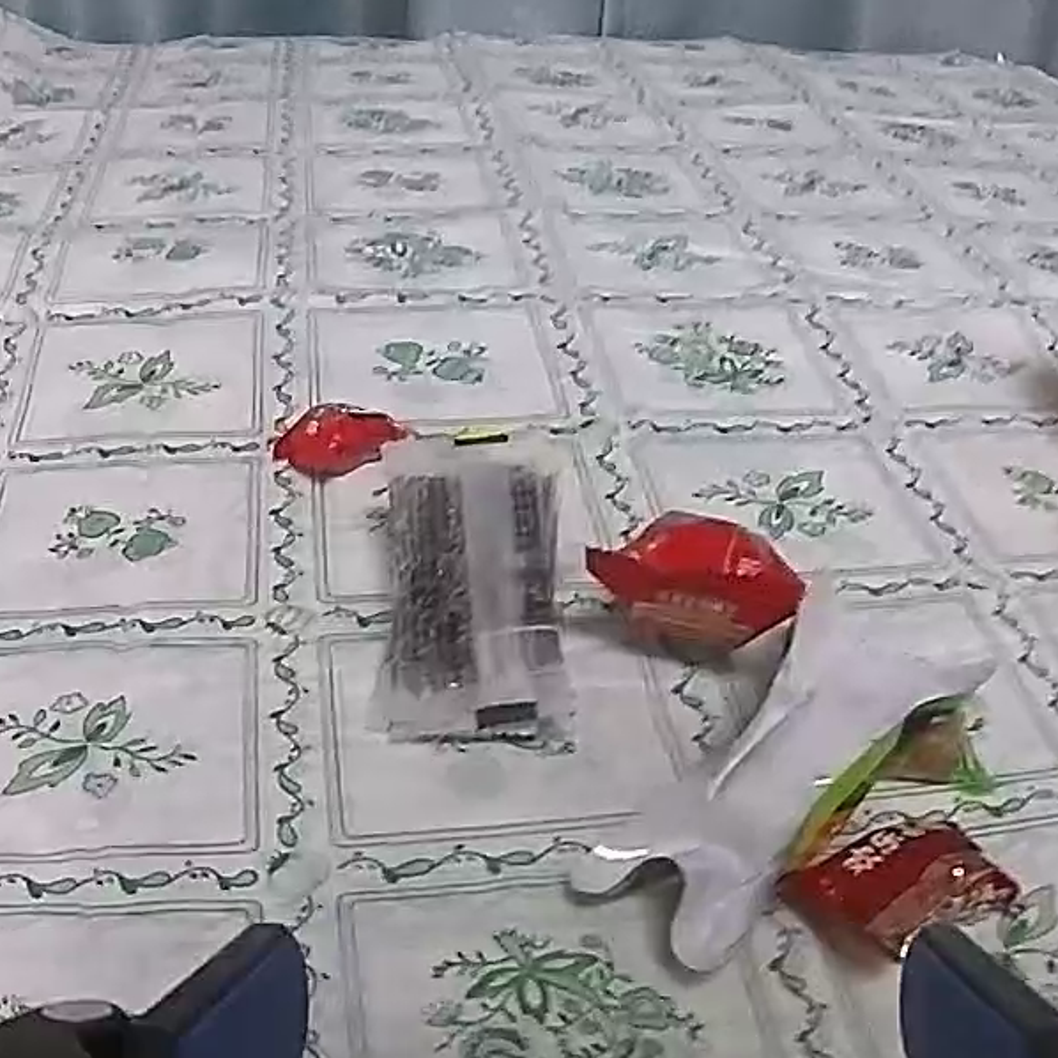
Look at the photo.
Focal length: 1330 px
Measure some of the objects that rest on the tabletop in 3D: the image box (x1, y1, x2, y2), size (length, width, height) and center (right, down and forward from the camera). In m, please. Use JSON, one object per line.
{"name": "white plastic wrapper", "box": [566, 593, 996, 971], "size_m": [0.099, 0.040, 0.029], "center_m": [0.056, 0.055, 0.286]}

